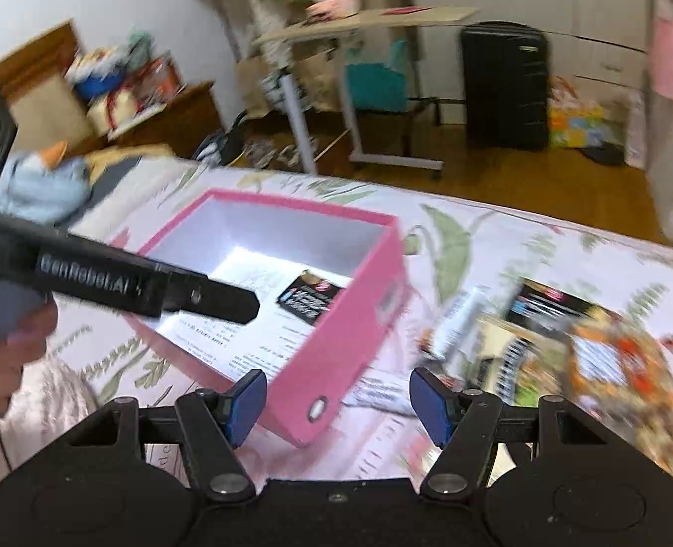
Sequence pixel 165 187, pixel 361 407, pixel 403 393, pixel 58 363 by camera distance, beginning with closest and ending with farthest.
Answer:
pixel 403 393
pixel 361 407
pixel 58 363
pixel 165 187

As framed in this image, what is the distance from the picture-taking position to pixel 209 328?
0.446 m

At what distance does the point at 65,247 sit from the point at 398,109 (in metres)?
1.588

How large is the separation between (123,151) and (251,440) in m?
1.173

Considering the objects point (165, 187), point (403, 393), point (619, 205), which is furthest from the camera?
point (619, 205)

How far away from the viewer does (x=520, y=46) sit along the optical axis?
1.072 metres

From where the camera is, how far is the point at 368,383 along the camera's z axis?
0.323 m

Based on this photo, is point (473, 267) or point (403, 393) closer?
point (403, 393)

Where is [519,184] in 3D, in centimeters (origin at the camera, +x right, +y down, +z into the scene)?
(67.9, -33.7, 123.7)

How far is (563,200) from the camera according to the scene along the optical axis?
1132 millimetres

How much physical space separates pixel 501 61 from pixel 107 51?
1.509m

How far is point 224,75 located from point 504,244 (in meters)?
1.866

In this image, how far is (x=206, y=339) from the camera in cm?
43.2

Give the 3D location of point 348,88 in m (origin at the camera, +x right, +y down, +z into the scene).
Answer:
(0.050, -0.765, 1.394)

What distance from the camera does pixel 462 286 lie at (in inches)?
15.76

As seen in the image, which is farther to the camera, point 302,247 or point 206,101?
point 206,101

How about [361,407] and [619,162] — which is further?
[619,162]

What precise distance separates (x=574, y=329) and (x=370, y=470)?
0.768ft

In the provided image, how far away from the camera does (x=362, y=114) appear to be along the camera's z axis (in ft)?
4.935

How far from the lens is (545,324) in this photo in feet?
1.058

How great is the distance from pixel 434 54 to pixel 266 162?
945 millimetres

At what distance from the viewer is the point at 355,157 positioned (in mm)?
1462

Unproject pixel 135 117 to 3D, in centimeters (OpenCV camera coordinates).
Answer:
(-75.2, -59.9, 116.2)
